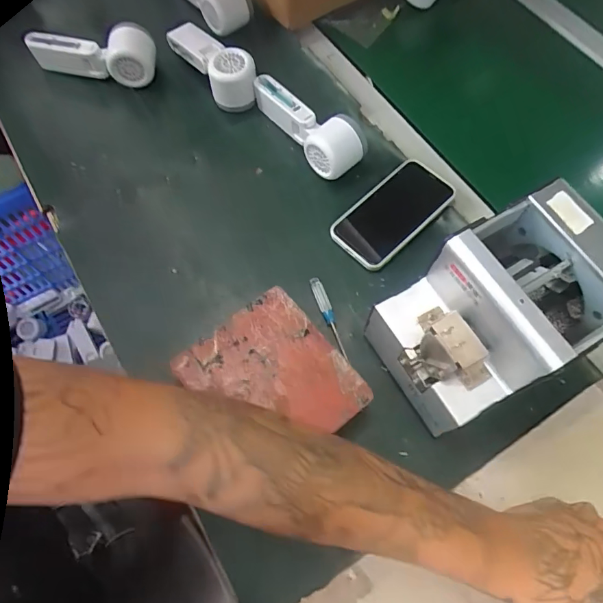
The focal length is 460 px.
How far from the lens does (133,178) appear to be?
1.942 feet

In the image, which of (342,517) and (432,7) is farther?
(432,7)

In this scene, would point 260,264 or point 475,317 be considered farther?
point 260,264

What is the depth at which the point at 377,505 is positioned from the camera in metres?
0.295

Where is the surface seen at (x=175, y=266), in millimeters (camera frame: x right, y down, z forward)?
(-140, -39, 513)

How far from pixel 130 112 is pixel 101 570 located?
56.0 centimetres

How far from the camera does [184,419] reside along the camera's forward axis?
0.277 meters

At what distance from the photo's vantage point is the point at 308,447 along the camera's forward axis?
0.292 metres

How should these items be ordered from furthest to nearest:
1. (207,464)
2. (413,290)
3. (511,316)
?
(413,290), (511,316), (207,464)

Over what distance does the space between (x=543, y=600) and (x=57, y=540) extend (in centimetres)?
43.9

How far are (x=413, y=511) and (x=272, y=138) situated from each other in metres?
0.455

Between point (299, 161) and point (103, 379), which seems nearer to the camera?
point (103, 379)

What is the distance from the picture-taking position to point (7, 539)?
44.8 centimetres

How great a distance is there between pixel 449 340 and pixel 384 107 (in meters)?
0.375

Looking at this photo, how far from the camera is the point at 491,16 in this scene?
0.776 m

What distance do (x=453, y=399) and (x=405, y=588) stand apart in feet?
0.545

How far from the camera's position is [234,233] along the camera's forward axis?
20.95 inches

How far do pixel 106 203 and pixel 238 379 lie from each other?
28.1 cm

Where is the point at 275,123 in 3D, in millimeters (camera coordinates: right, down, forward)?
(-33, -221, 574)

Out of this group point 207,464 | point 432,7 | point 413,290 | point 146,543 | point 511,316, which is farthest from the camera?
point 432,7

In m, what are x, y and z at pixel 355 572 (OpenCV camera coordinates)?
(0.046, 0.230, 0.393)

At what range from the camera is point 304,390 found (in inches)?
16.40

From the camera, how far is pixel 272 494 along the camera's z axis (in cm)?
28.1
